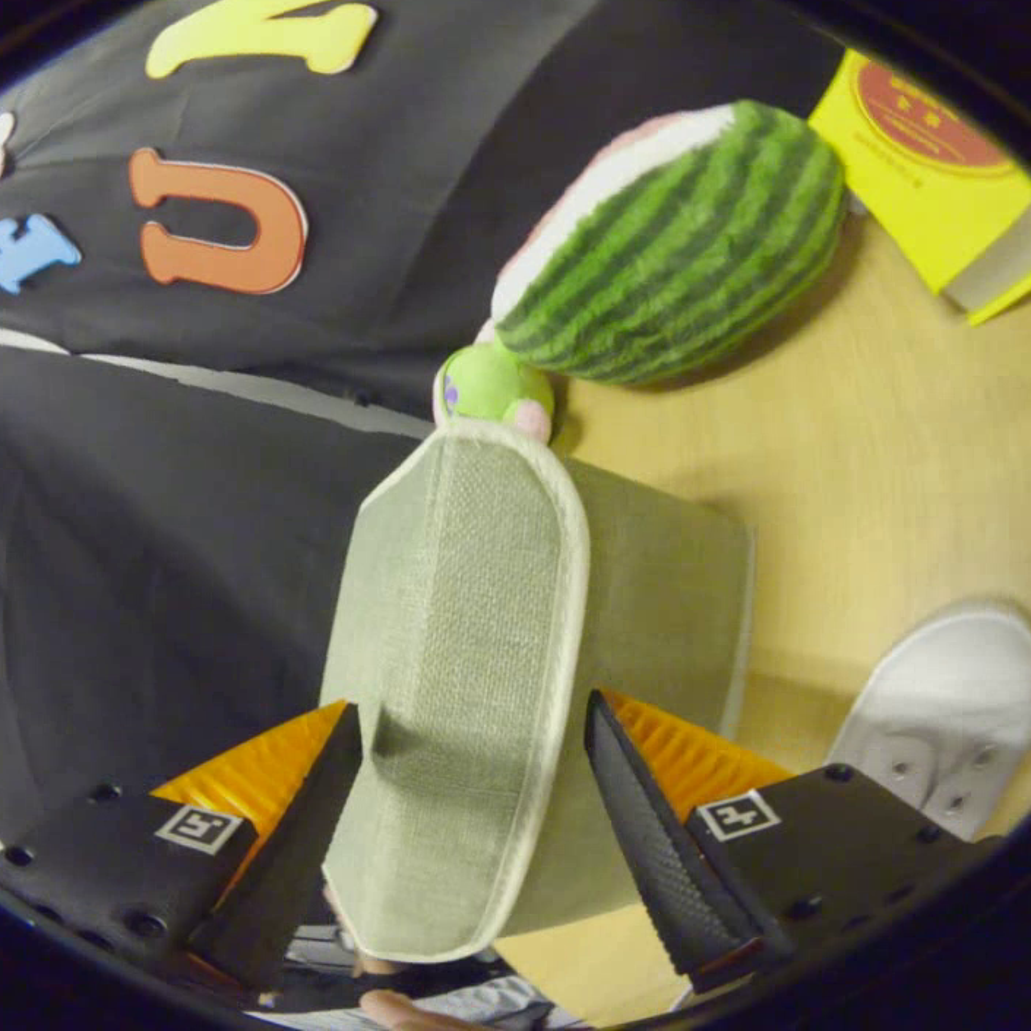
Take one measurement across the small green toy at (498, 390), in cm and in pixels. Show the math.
Real size ~ 11.1 cm
Edges: (437, 379), (554, 400)
Size in pixels = sqrt((554 - 437)**2 + (400 - 379)**2) = 119 px
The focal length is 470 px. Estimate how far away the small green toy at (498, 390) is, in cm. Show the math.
Depth = focal length * real size / size in pixels = 470 * 11.1 / 119 = 43.8 cm
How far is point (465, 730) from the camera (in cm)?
11.9
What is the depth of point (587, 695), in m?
0.141
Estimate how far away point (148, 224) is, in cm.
45.0
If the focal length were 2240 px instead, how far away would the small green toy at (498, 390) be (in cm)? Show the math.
Depth = focal length * real size / size in pixels = 2240 * 11.1 / 119 = 208.9 cm
